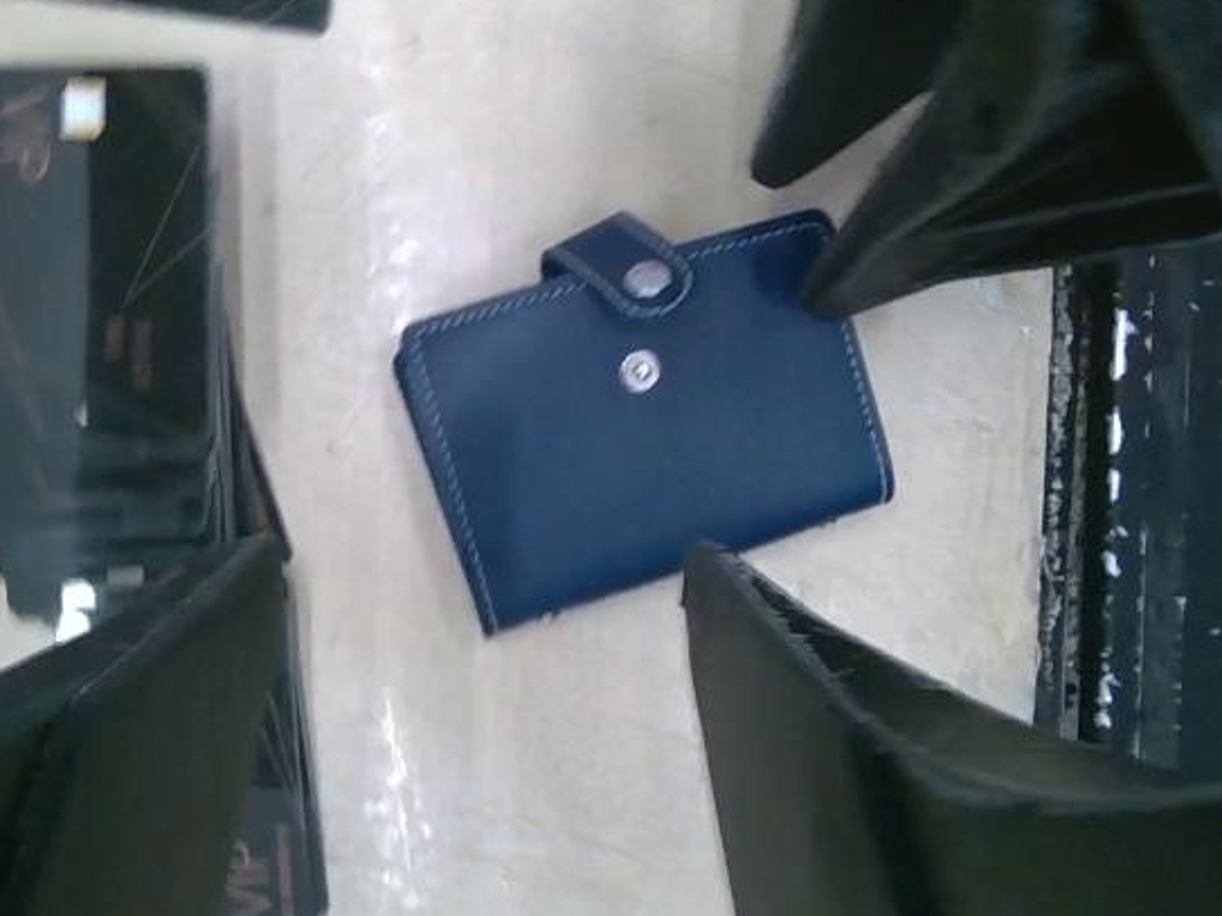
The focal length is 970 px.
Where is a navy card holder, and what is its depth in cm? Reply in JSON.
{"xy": [638, 399], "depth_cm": 22.4}
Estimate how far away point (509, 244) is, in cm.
24.4
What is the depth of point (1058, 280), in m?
0.25
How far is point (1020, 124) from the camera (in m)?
0.14
